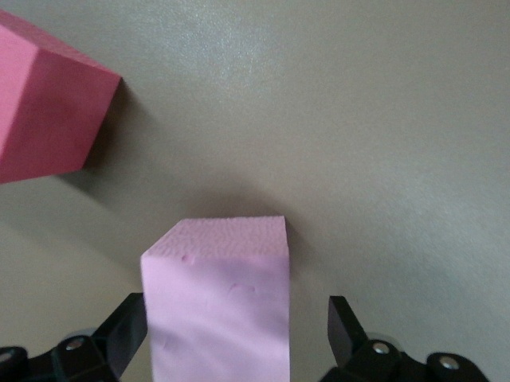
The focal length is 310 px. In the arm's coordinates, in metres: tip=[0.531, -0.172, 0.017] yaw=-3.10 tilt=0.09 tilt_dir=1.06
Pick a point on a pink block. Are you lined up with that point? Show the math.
Pink block: at (219, 306)
Where the gripper would land: (238, 311)
Gap right in the picture ≈ -0.003 m
Gap up in the picture ≈ 0.024 m
Picture right, in the arm's axes = (cos(yaw), sin(yaw)) = (cos(-3.10), sin(-3.10)) = (-0.999, -0.042)
Picture up, in the arm's axes = (-sin(yaw), cos(yaw)) = (0.042, -0.999)
Move = gap right × picture right + gap up × picture up = -0.003 × (-0.999, -0.042) + 0.024 × (0.042, -0.999) = (0.004, -0.024) m
Goal = tip + move = (0.531, -0.172) + (0.004, -0.024) = (0.535, -0.196) m
Length of the move = √(0.004² + (-0.024)²) = 0.024 m
Lined up (within 0.02 m)? 0.024 ≥ 0.02, so no
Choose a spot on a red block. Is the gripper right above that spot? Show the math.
Red block: at (45, 103)
Where the gripper would land: (238, 311)
Gap right in the picture ≈ -0.074 m
Gap up in the picture ≈ 0.106 m
Picture right, in the arm's axes = (cos(yaw), sin(yaw)) = (cos(-3.10), sin(-3.10)) = (-0.999, -0.042)
Picture up, in the arm's axes = (-sin(yaw), cos(yaw)) = (0.042, -0.999)
Move = gap right × picture right + gap up × picture up = -0.074 × (-0.999, -0.042) + 0.106 × (0.042, -0.999) = (0.078, -0.103) m
Goal = tip + move = (0.531, -0.172) + (0.078, -0.103) = (0.609, -0.275) m
Length of the move = √(0.078² + (-0.103)²) = 0.129 m
Lined up (within 0.02 m)? 0.129 ≥ 0.02, so no
